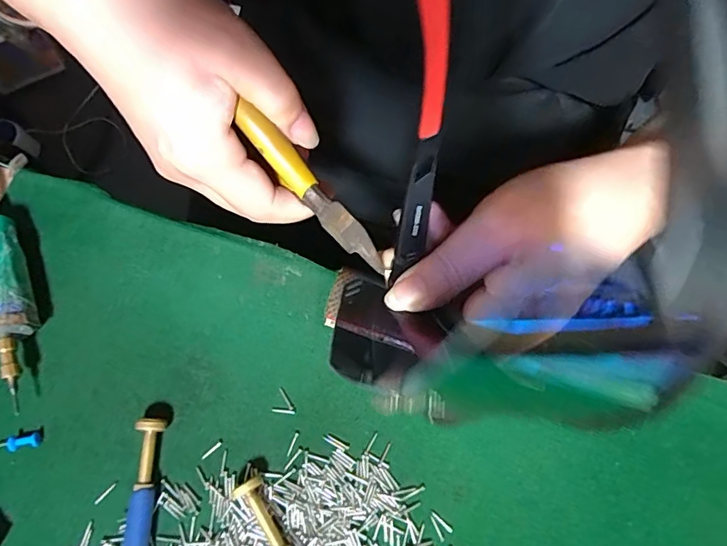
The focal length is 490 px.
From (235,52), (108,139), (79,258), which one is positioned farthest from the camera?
(108,139)

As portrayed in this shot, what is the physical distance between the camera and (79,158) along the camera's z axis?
1.16 metres

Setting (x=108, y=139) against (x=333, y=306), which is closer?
(x=333, y=306)

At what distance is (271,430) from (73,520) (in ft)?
0.34

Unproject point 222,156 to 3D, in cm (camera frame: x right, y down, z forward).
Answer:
(-5.6, -4.6, 19.2)

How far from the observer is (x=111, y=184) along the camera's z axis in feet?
3.96

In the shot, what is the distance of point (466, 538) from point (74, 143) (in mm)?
1263

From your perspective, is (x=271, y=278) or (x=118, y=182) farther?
(x=118, y=182)

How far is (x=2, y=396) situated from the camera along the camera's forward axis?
244 mm

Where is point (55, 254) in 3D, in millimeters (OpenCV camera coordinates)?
(-174, -10, 268)

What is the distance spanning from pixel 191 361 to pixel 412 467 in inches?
4.95

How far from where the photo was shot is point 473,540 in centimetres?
23.5

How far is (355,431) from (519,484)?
84mm

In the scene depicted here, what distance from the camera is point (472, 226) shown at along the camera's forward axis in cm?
19.1

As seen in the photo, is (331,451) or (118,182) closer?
(331,451)

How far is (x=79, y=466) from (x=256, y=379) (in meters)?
0.10

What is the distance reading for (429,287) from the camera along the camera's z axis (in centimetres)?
19.7

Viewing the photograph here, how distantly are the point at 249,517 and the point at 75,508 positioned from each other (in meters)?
0.09

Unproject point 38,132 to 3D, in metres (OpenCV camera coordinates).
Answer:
(-0.800, -0.345, 1.176)

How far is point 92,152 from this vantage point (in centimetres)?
117.8

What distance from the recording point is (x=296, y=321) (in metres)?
0.26

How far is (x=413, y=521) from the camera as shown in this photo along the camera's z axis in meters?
0.23

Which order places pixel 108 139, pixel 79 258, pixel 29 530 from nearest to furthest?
pixel 29 530
pixel 79 258
pixel 108 139
